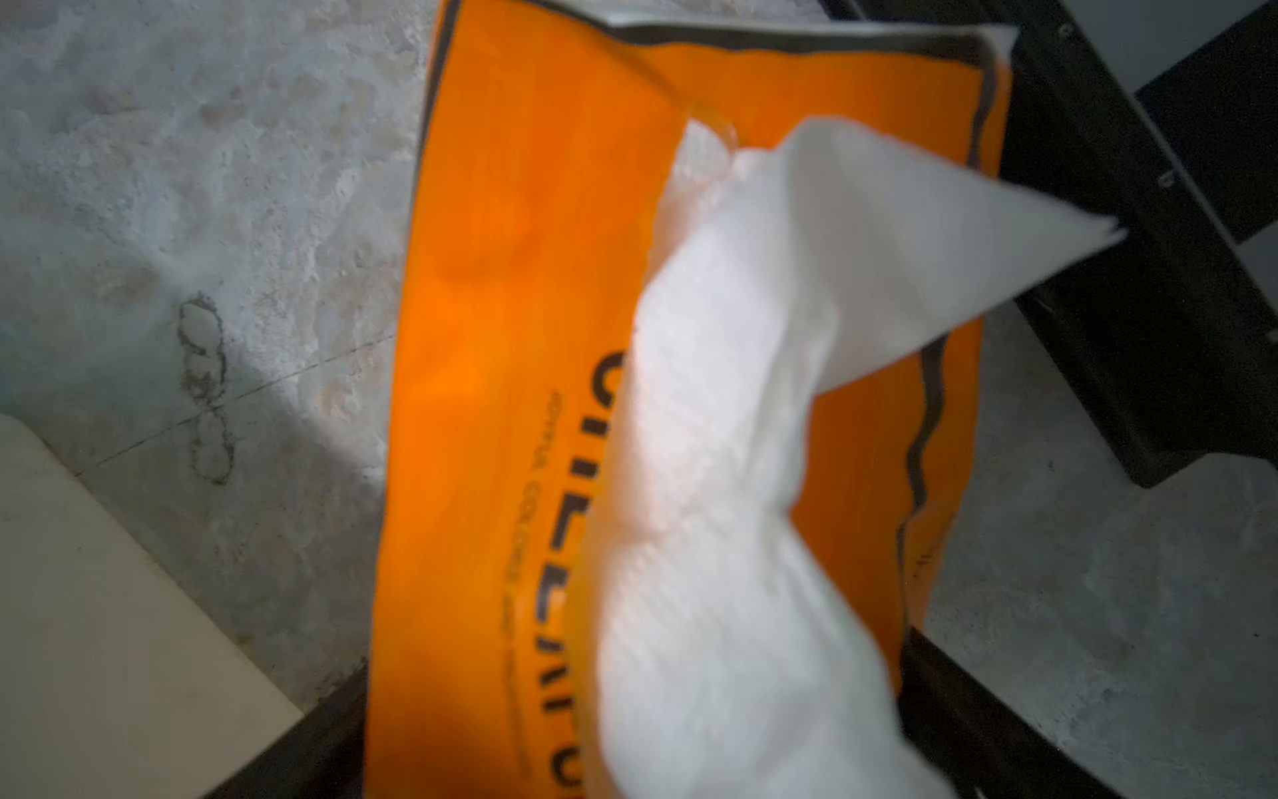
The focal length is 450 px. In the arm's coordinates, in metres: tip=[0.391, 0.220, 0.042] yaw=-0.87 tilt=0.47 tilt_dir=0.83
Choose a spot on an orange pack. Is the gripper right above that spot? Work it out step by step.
Orange pack: at (566, 98)
Where the gripper would land: (661, 574)
Offset right in the picture ~ -0.009 m
Offset up in the picture ~ 0.084 m
Picture right, in the arm's axes = (cos(yaw), sin(yaw)) = (cos(-0.87), sin(-0.87)) = (0.645, -0.764)
Picture up, in the arm's axes = (-sin(yaw), cos(yaw)) = (0.764, 0.645)
Move = offset right * picture right + offset up * picture up = -0.009 * (0.645, -0.764) + 0.084 * (0.764, 0.645) = (0.058, 0.061) m
Goal = tip + move = (0.391, 0.220) + (0.058, 0.061) = (0.449, 0.281) m
Distance to move = sqrt(0.058**2 + 0.061**2) = 0.084 m
Lined up (within 0.02 m)? 0.084 >= 0.02, so no
